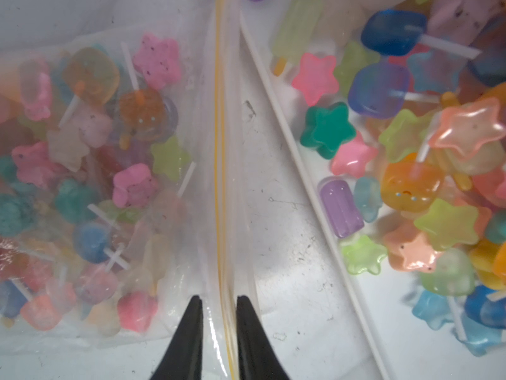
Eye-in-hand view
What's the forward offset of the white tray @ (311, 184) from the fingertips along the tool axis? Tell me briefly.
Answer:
Something like 3.7 cm.
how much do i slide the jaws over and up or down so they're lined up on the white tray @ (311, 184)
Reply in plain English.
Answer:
4.6 cm to the right and 3.9 cm up in the end effector's frame.
